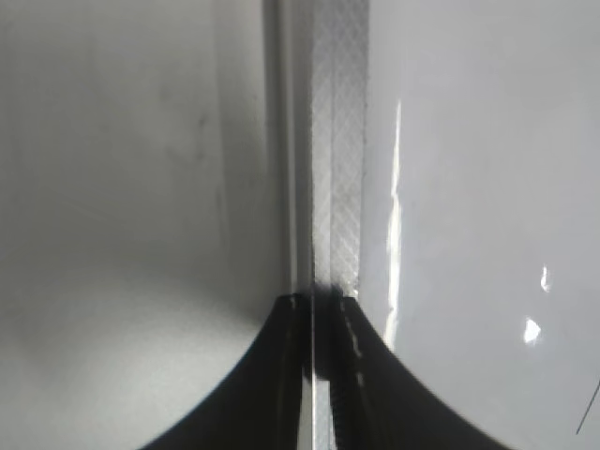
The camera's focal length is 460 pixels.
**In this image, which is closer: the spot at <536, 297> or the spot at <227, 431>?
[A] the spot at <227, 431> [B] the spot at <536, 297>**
A

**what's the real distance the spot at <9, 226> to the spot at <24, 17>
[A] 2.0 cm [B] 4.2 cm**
B

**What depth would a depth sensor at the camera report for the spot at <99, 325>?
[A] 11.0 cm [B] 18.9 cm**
A

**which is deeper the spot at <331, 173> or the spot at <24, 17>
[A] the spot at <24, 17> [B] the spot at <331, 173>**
B

